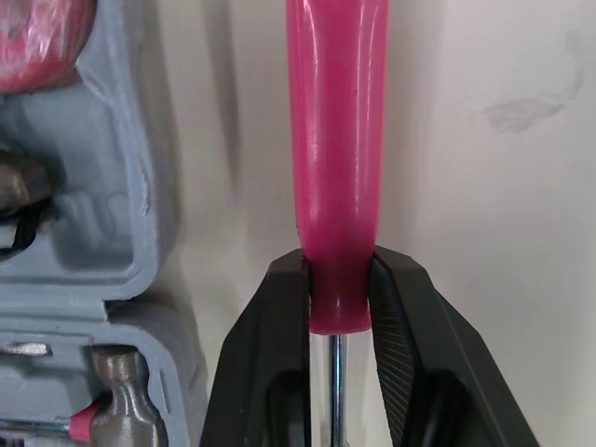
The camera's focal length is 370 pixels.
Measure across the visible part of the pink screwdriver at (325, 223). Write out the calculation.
True size ≈ 2.0 cm
Edges: (297, 223), (377, 223)
Apparent size = 377 - 297 = 80 px
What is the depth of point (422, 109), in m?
0.095
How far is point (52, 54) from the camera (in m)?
0.078
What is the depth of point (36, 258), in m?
0.103
